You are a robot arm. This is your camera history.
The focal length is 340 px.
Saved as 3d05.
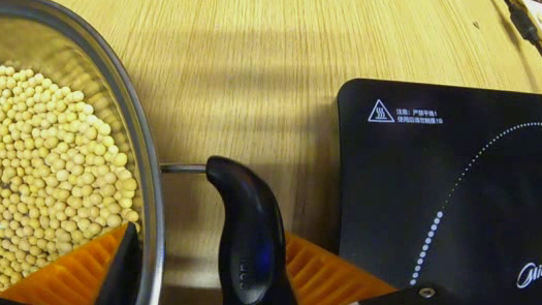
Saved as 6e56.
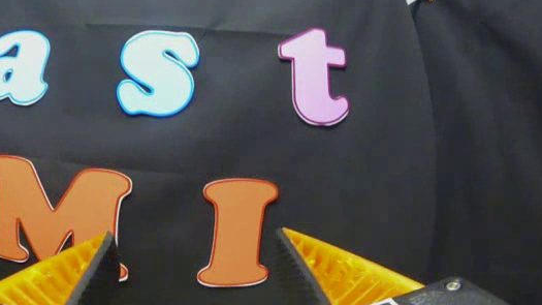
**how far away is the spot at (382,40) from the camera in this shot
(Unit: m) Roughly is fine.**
0.83

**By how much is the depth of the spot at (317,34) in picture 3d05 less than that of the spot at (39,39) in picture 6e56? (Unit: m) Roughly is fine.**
0.34

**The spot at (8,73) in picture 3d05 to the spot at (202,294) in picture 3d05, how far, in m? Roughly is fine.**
0.18

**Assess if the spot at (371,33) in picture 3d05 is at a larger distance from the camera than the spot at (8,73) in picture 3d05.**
yes

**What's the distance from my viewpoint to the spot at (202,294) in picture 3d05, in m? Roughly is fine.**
0.15

